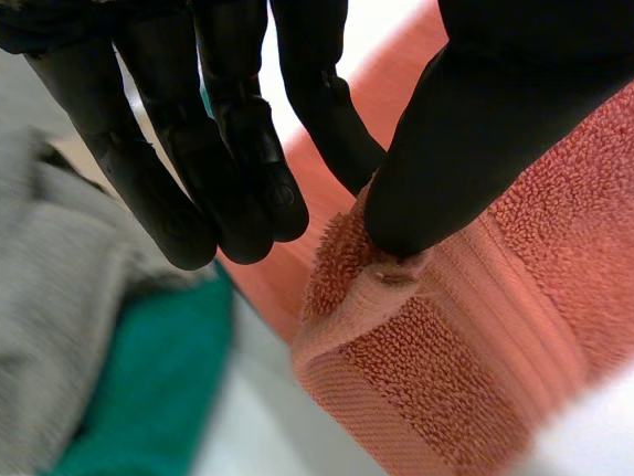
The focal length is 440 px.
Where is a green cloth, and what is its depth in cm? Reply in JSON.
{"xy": [138, 441], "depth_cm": 23.0}
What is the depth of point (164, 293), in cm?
24.4
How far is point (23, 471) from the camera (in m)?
0.232
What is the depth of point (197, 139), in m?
0.120
